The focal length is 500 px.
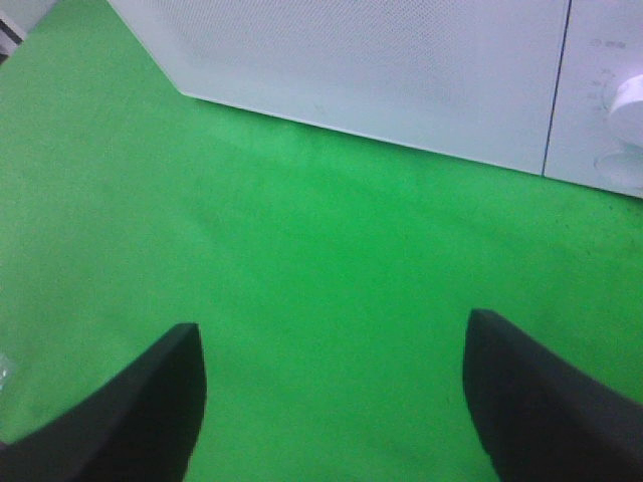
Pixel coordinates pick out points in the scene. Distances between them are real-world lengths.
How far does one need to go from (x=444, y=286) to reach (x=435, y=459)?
0.110m

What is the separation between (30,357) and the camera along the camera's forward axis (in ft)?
1.386

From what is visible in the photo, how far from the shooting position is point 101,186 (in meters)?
0.502

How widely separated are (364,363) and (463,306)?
7.7cm

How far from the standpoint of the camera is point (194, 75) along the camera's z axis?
455 millimetres

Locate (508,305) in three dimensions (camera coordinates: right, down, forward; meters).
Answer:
(0.124, 0.055, 0.334)

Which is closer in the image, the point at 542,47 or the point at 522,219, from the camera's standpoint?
the point at 542,47

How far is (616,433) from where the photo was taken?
0.075m

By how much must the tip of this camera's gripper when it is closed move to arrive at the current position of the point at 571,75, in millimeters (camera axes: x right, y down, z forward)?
(124, -105, 132)

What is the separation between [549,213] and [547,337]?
0.296 ft

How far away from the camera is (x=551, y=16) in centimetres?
23.1

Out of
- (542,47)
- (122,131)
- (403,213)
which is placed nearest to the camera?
(542,47)

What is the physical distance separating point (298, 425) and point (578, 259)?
0.215 m

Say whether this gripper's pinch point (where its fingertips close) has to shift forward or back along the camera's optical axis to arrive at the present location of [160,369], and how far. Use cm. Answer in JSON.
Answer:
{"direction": "back", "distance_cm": 2.5}

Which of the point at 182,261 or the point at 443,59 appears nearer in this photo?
the point at 443,59

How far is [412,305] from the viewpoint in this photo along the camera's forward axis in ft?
1.150

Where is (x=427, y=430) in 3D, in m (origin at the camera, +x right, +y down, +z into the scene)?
(0.065, 0.127, 0.310)

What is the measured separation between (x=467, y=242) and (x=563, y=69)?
144 mm

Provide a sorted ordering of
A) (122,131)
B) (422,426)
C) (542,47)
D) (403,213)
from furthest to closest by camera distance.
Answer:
(122,131) > (403,213) > (422,426) > (542,47)

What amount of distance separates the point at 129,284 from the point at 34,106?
1.022ft

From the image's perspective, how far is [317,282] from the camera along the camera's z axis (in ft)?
1.245

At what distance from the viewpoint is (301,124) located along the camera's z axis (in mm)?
463

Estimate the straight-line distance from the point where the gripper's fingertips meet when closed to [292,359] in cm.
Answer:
24.4

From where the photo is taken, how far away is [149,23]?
1.369 ft

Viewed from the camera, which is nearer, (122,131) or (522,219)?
(522,219)

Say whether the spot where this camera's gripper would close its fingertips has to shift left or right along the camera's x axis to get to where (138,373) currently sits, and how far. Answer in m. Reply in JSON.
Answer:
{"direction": "left", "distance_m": 0.033}

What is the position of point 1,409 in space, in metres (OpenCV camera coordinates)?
(-0.258, 0.150, 0.408)
